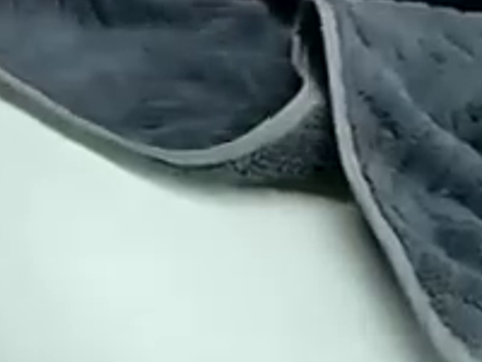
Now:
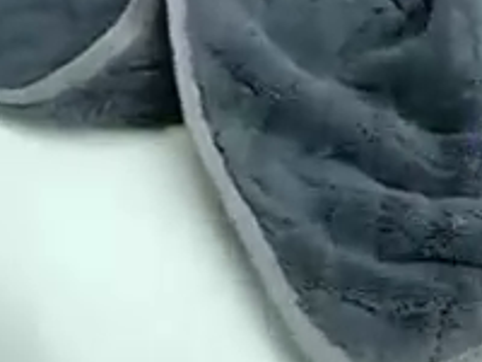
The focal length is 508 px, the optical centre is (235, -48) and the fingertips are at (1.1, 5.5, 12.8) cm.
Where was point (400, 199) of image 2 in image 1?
out of view
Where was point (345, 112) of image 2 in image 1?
[465, 162]
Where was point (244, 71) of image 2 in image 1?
[390, 119]
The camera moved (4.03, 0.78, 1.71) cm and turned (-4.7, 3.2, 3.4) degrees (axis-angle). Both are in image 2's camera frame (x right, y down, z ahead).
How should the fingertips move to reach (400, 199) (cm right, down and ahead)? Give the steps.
In image 1: out of view, so can't triangulate
Depth ~ 13.8 cm
Right of the camera ~ 5.1 cm
Down from the camera ~ 7.6 cm
Offset = (right, down, depth) - fingertips = (5.1, 7.6, 13.8) - (1.1, 5.5, 12.8) = (4.0, 2.1, 1.0) cm
Would the fingertips close on that exact spot? no
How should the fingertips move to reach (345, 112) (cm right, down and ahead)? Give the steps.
In image 1: (465, 162)
Lens distortion: too large to triangulate
Depth ~ 17.0 cm
Right of the camera ~ 3.9 cm
Down from the camera ~ 5.6 cm
Offset = (right, down, depth) - fingertips = (3.9, 5.6, 17.0) - (1.1, 5.5, 12.8) = (2.8, 0.1, 4.2) cm
Would the fingertips close on that exact spot? no
